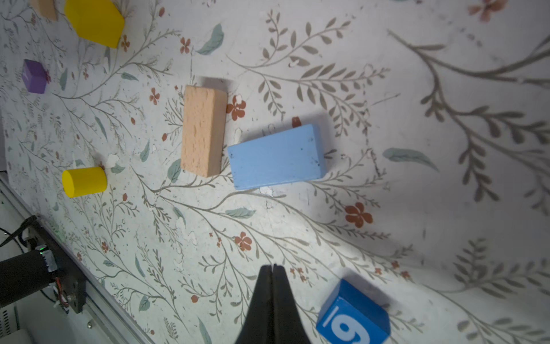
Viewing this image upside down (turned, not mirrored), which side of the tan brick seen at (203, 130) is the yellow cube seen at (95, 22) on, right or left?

right

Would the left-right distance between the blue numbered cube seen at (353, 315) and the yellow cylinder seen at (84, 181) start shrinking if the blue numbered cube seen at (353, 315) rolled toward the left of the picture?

yes

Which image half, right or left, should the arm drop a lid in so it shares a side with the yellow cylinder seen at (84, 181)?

left

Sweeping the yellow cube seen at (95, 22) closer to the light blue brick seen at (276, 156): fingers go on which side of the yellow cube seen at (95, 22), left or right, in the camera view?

left

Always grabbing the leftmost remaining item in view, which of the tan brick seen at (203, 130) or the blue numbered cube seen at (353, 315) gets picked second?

the blue numbered cube

